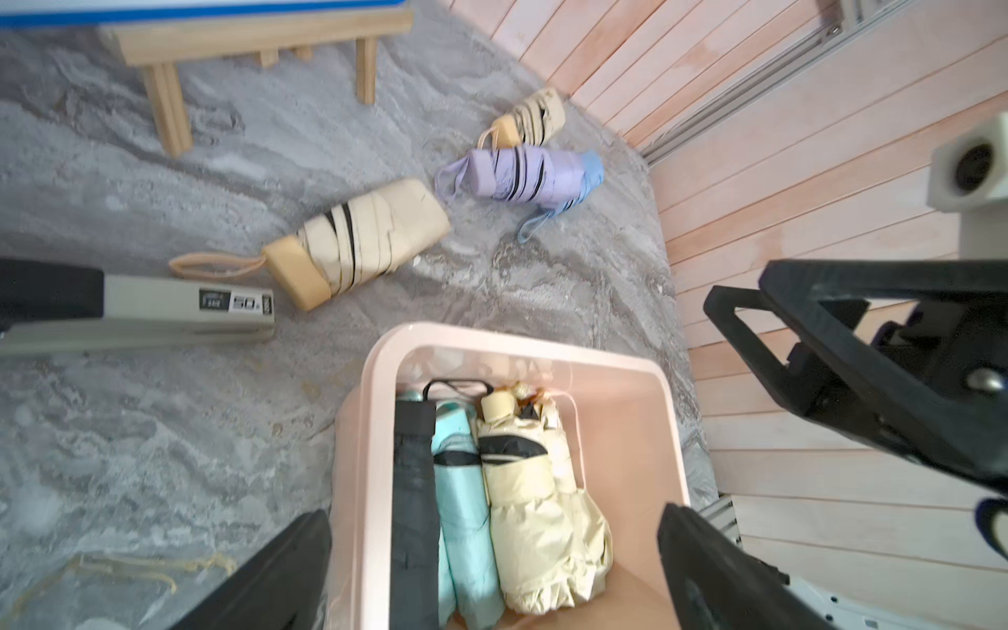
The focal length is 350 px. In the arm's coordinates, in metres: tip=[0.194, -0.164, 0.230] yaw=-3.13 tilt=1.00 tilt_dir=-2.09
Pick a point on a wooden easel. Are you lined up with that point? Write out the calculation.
Wooden easel: at (261, 32)
Where the gripper would land if lowered vertically: (387, 499)
Error right in the picture ~ -0.087 m
Error up in the picture ~ 0.253 m
Picture right, in the arm's axes = (cos(yaw), sin(yaw)) = (cos(-3.13), sin(-3.13)) = (-1.000, -0.012)
Picture up, in the arm's axes = (-sin(yaw), cos(yaw)) = (0.012, -1.000)
Move = error right * picture right + error up * picture up = -0.087 * (-1.000, -0.012) + 0.253 * (0.012, -1.000) = (0.090, -0.252) m
Target = tip + move = (0.194, -0.164) + (0.090, -0.252) = (0.284, -0.416) m
Distance to move = sqrt(0.090**2 + (-0.252)**2) = 0.268 m
Lined up (within 0.02 m)? 0.268 >= 0.02, so no
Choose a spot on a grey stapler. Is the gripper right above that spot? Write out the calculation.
Grey stapler: at (190, 312)
Where the gripper would land if lowered vertically: (387, 499)
Error right in the picture ~ -0.086 m
Error up in the picture ~ 0.091 m
Picture right, in the arm's axes = (cos(yaw), sin(yaw)) = (cos(-3.13), sin(-3.13)) = (-1.000, -0.012)
Picture up, in the arm's axes = (-sin(yaw), cos(yaw)) = (0.012, -1.000)
Move = error right * picture right + error up * picture up = -0.086 * (-1.000, -0.012) + 0.091 * (0.012, -1.000) = (0.087, -0.090) m
Target = tip + move = (0.194, -0.164) + (0.087, -0.090) = (0.281, -0.254) m
Distance to move = sqrt(0.087**2 + (-0.090)**2) = 0.125 m
Lined up (within 0.02 m)? 0.125 >= 0.02, so no
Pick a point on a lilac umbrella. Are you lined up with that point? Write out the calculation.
Lilac umbrella: at (518, 174)
Where the gripper would land if lowered vertically: (387, 499)
Error right in the picture ~ 0.168 m
Error up in the picture ~ 0.312 m
Picture right, in the arm's axes = (cos(yaw), sin(yaw)) = (cos(-3.13), sin(-3.13)) = (-1.000, -0.012)
Picture up, in the arm's axes = (-sin(yaw), cos(yaw)) = (0.012, -1.000)
Move = error right * picture right + error up * picture up = 0.168 * (-1.000, -0.012) + 0.312 * (0.012, -1.000) = (-0.164, -0.314) m
Target = tip + move = (0.194, -0.164) + (-0.164, -0.314) = (0.030, -0.478) m
Distance to move = sqrt((-0.164)**2 + (-0.314)**2) = 0.354 m
Lined up (within 0.02 m)? 0.354 >= 0.02, so no
